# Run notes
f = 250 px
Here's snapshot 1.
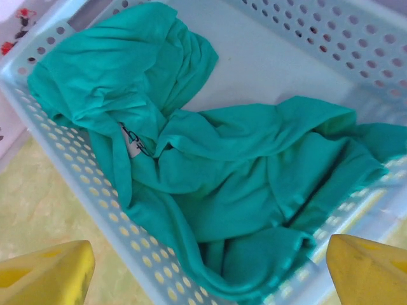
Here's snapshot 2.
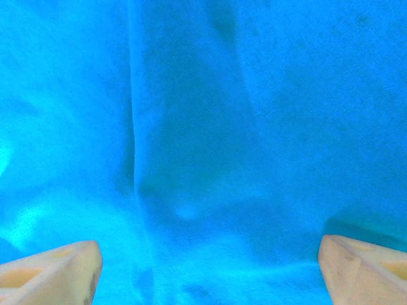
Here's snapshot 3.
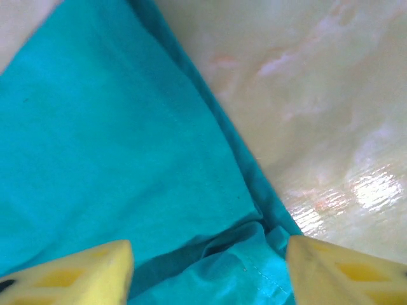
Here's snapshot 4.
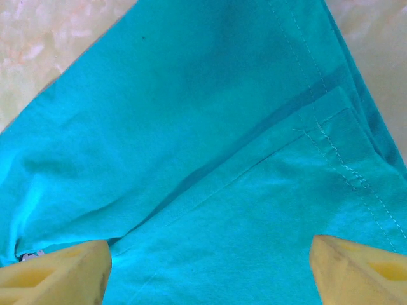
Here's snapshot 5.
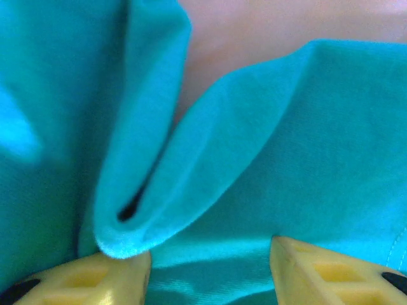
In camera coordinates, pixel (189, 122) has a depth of 8 cm.
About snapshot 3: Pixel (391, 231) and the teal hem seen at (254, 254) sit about 7 cm from each other.
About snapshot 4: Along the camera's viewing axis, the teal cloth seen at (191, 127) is 15 cm out.
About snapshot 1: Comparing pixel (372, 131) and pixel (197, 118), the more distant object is pixel (197, 118).
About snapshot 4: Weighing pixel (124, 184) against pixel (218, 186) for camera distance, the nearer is pixel (218, 186).
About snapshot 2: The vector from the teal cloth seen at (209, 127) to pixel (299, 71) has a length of 4 cm.
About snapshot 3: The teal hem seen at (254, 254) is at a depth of 11 cm.
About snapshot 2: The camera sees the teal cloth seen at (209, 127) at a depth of 10 cm.
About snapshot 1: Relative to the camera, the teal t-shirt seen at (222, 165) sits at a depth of 23 cm.
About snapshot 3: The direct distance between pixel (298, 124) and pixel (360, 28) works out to 4 cm.
